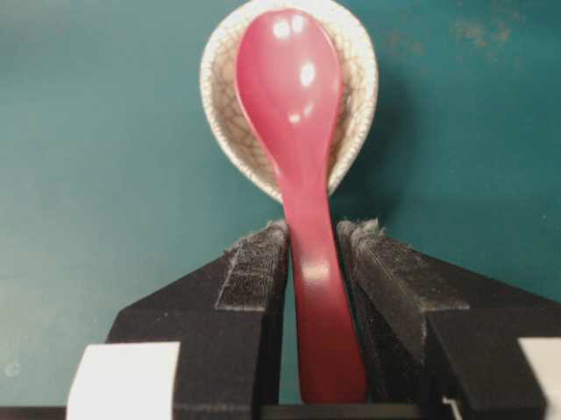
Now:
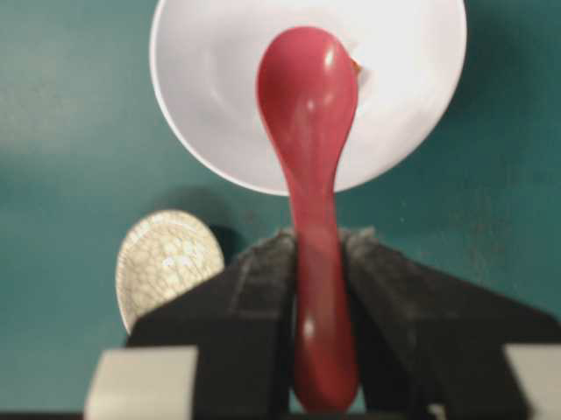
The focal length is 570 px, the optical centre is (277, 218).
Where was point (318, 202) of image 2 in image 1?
moved
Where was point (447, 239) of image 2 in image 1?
out of view
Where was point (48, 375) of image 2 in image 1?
[66, 280]
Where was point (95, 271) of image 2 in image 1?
[158, 128]
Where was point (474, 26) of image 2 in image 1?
out of view
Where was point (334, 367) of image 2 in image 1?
moved
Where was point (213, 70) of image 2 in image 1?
out of view
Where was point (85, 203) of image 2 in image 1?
[148, 52]
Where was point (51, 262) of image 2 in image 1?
[90, 123]
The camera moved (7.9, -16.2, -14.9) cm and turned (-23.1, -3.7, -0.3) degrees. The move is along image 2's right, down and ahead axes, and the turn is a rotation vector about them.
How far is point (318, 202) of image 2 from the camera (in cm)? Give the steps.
Match in image 1: it moved, so can't triangulate
Depth by eye ~ 15.6 cm
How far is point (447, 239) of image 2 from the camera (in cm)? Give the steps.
Match in image 1: out of view, so can't triangulate
Depth by eye ~ 31.8 cm
